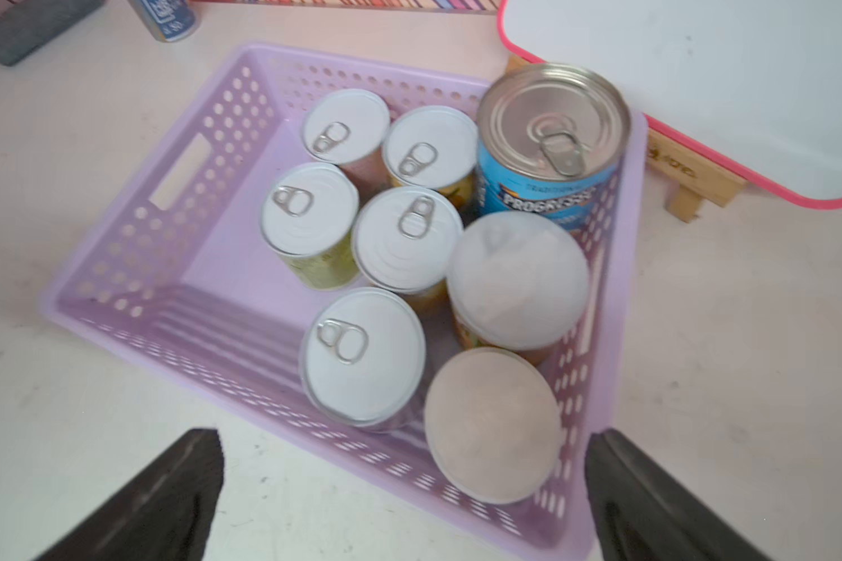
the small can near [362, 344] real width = 0.077m
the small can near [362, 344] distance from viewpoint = 0.230m
